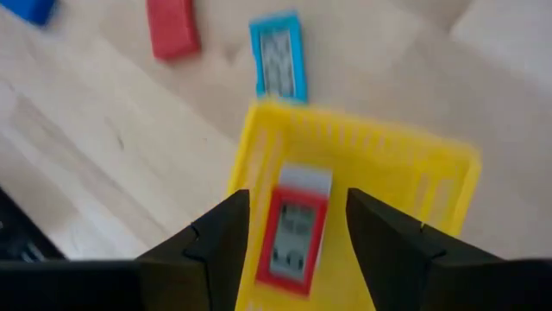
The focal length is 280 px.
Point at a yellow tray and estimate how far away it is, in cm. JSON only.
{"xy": [365, 154], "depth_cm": 18.2}
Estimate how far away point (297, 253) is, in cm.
17.0
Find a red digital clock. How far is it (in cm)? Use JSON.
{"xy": [297, 208], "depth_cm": 17.0}
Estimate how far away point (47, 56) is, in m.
0.27
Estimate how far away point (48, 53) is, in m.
0.26
